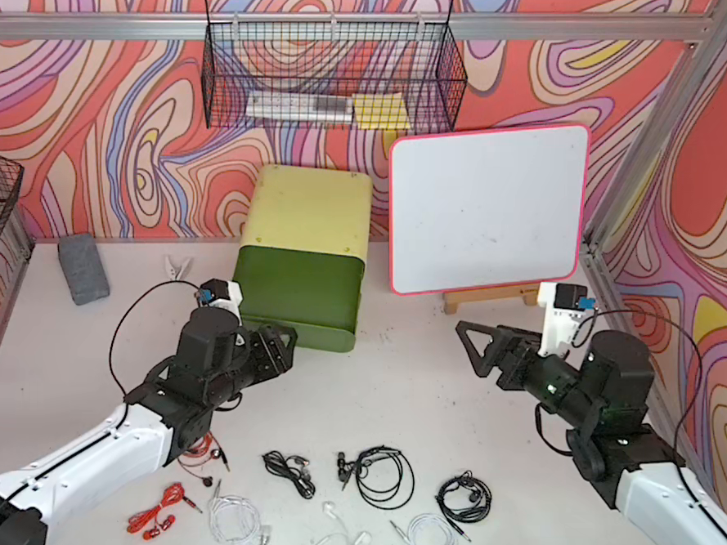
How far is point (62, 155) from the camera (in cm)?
110.3
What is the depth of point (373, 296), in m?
1.097
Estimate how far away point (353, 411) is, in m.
0.978
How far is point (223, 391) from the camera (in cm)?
70.8
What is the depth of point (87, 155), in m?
1.108
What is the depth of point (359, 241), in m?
0.913
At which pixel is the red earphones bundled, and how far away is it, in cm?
(174, 493), 88.4 cm
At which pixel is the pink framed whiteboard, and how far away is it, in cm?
(481, 208), 102.7 cm
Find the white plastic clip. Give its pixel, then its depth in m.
(174, 274), 1.144 m
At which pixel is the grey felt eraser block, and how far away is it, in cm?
(79, 255), 116.6 cm
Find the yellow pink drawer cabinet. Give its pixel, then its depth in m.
(297, 207), 0.973 m
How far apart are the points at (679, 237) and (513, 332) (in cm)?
42.8
